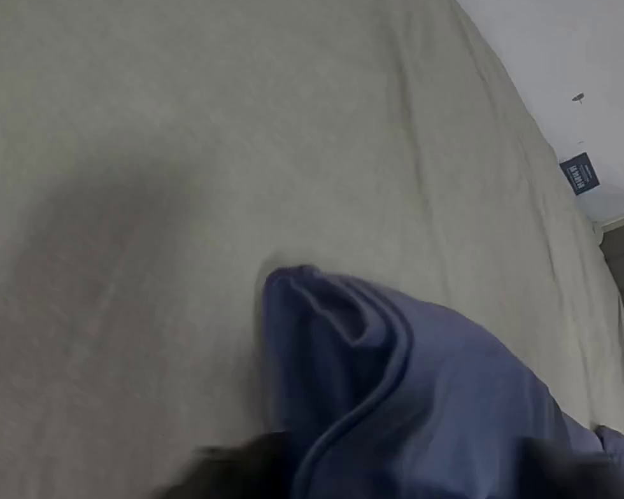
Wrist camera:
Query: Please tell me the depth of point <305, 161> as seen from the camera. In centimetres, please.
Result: That's 16.2 centimetres.
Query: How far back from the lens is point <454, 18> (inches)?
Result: Depth: 22.5 inches.
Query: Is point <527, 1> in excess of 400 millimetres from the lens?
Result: Yes.
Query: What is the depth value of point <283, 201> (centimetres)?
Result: Close to 14.5 centimetres.
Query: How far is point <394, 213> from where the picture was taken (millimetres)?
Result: 192 millimetres from the camera.
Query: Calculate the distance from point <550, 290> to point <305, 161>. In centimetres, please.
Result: I'd say 37.1 centimetres.
